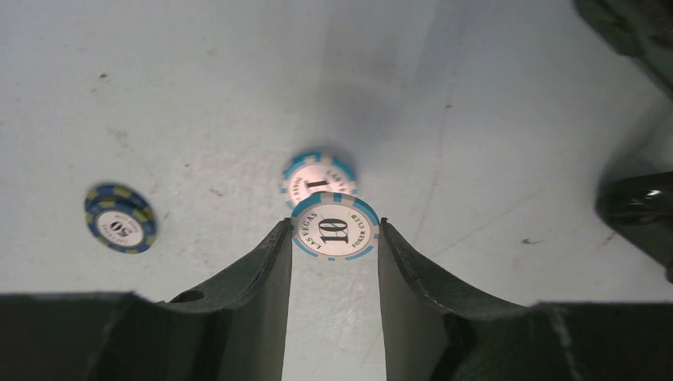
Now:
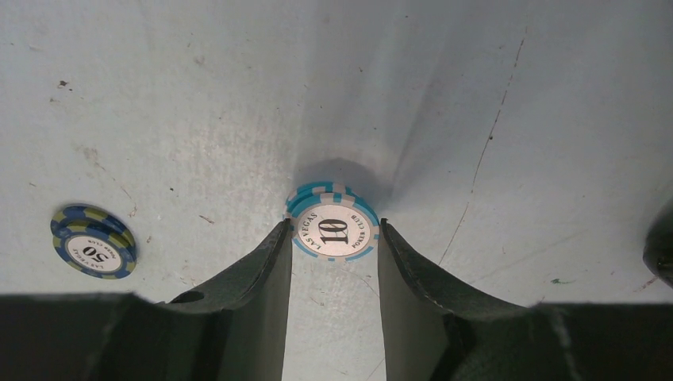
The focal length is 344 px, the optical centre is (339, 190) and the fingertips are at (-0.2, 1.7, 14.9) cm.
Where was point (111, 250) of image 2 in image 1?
[134, 224]
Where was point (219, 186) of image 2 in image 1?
[227, 161]
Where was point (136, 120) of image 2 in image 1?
[159, 105]
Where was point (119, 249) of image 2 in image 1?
[141, 223]
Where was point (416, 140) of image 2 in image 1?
[386, 111]
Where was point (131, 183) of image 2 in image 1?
[153, 162]
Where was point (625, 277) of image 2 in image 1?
[587, 234]
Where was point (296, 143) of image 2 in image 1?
[290, 118]
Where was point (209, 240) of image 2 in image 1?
[218, 213]
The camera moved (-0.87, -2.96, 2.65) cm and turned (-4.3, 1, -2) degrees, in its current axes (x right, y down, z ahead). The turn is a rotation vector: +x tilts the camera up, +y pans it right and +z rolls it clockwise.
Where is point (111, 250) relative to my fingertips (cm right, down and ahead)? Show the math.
In image 1: (134, 224)
Lens distortion: small
Corrected for the turn = (134, 224) rotated by (4.3, -1, 2) degrees = (126, 191)
Disparity in y = 191 - 250 = -59 px
Pixels from centre = 191 - 190 = 1 px
Depth = (focal length * move down - pixels from centre * move ahead) / disparity = (344 * (-2.96) - 1 * 2.65) / (-59) = (-1018.24 - 2.65) / (-59) = -1020.89 / (-59) = 17.3 cm
Right of the camera = (x - centre x) * depth / focal length = (111 - 339) * 17.3 / 344 = -11.5 cm
Down from the camera = (y - centre y) * depth / focal length = (250 - 190) * 17.3 / 344 = 3.0 cm
Offset = (right, down, depth) - fingertips = (-11.5, 3.0, 17.3) - (-0.2, 1.7, 14.9) = (-11.3, 1.3, 2.4) cm
Would closing now pinch that exact spot? no
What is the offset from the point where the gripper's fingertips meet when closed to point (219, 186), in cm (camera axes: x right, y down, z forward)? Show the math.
In image 1: (227, 161)
Lens distortion: small
Corrected for the turn = (227, 161) rotated by (4.3, -1, 2) degrees = (221, 130)
Disparity in y = 130 - 186 = -56 px
Pixels from centre = 130 - 190 = -60 px
Depth = (focal length * move down - pixels from centre * move ahead) / disparity = (344 * (-2.96) - (-60) * 2.65) / (-56) = (-1018.24 - (-159)) / (-56) = -859.24 / (-56) = 15.3 cm
Right of the camera = (x - centre x) * depth / focal length = (219 - 339) * 15.3 / 344 = -5.3 cm
Down from the camera = (y - centre y) * depth / focal length = (186 - 190) * 15.3 / 344 = -0.2 cm
Offset = (right, down, depth) - fingertips = (-5.3, -0.2, 15.3) - (-0.2, 1.7, 14.9) = (-5.1, -1.9, 0.4) cm
Would closing now pinch that exact spot? no
